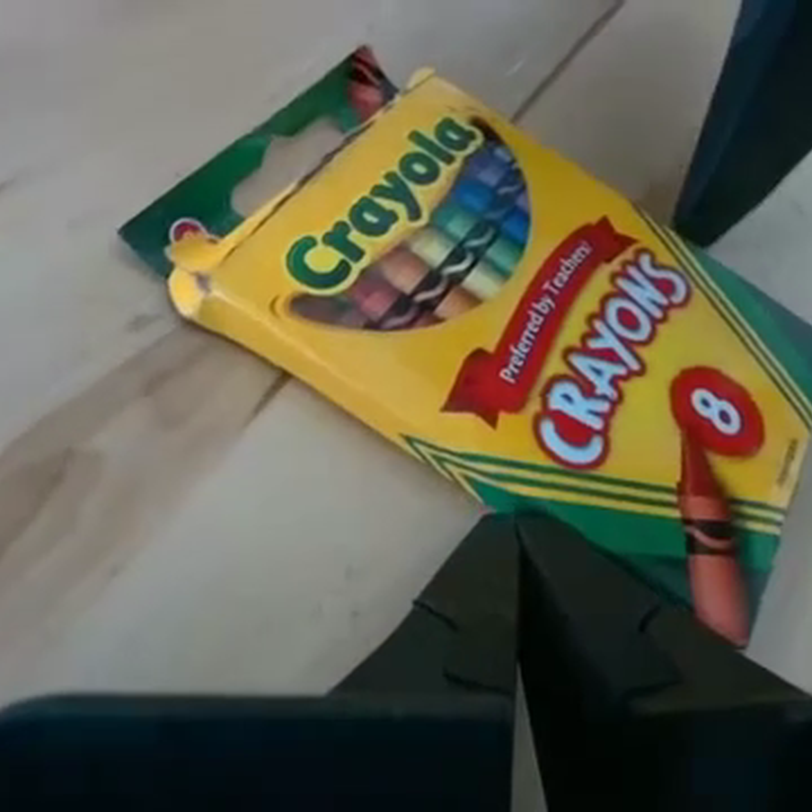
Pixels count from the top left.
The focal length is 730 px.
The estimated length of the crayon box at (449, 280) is 10.9 centimeters.
